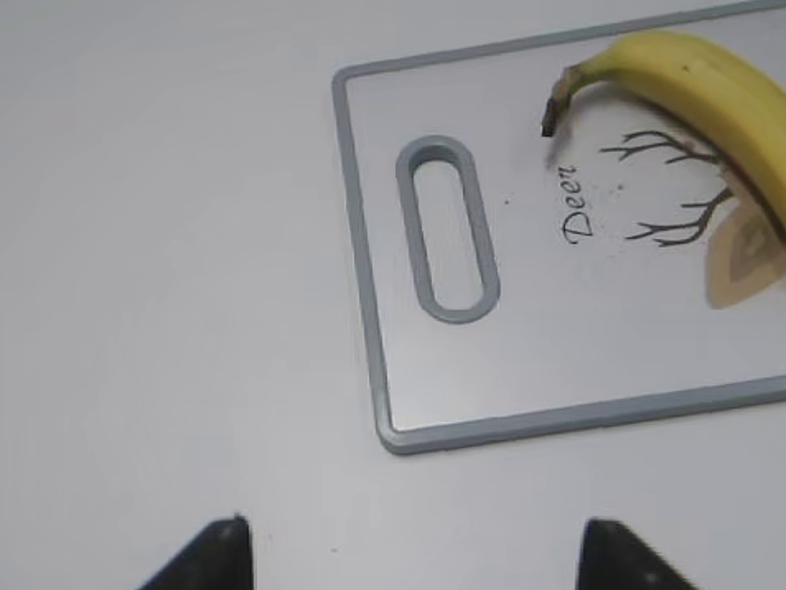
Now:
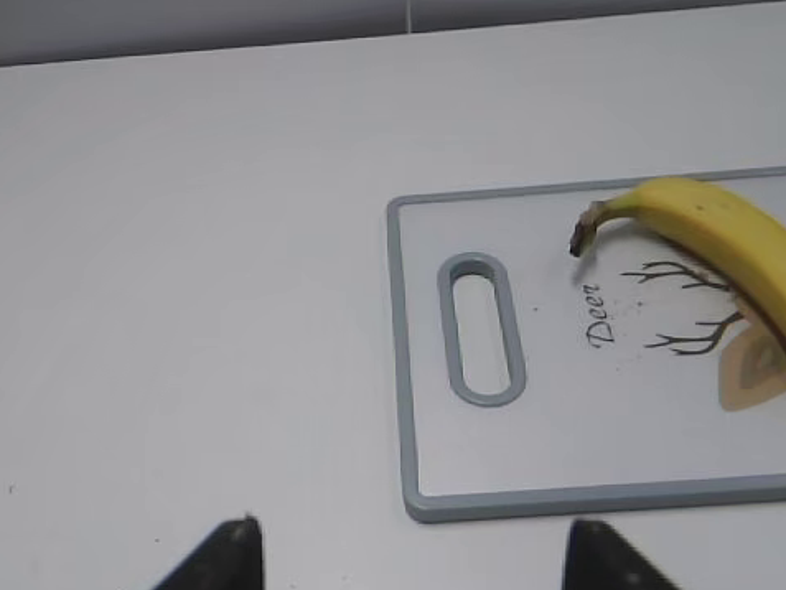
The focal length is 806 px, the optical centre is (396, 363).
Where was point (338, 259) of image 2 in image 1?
[284, 152]
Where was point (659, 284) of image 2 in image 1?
[641, 160]
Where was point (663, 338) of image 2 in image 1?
[645, 227]
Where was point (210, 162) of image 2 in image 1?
[124, 34]
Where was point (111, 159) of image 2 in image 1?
[9, 38]
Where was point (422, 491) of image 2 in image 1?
[396, 426]
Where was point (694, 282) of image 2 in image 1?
[679, 155]
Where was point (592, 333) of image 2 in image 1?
[568, 227]
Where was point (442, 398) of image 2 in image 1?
[411, 316]
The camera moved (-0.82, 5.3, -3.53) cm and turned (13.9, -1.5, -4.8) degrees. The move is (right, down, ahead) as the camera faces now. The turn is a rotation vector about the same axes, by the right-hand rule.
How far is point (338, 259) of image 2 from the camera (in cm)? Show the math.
Match in image 1: (284, 152)
Lens distortion: small
Without the rotation = (284, 152) rotated by (-13.9, 1.5, 4.8) degrees = (318, 345)
Parallax in y = 345 - 259 = 86 px
Pixels from centre = 345 - 363 = -18 px
Depth = (focal length * move down - pixels from centre * move ahead) / parallax = (806 * 5.3 - (-18) * (-3.53)) / 86 = (4271.8 - 63.54) / 86 = 4208.26 / 86 = 48.9 cm
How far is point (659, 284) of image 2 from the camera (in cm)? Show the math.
Match in image 1: (641, 160)
Lens distortion: small
Without the rotation = (641, 160) rotated by (-13.9, 1.5, 4.8) degrees = (665, 380)
Parallax in y = 380 - 284 = 96 px
Pixels from centre = 380 - 363 = 17 px
Depth = (focal length * move down - pixels from centre * move ahead) / parallax = (806 * 5.3 - 17 * (-3.53)) / 96 = (4271.8 - (-60.01)) / 96 = 4331.81 / 96 = 45.1 cm
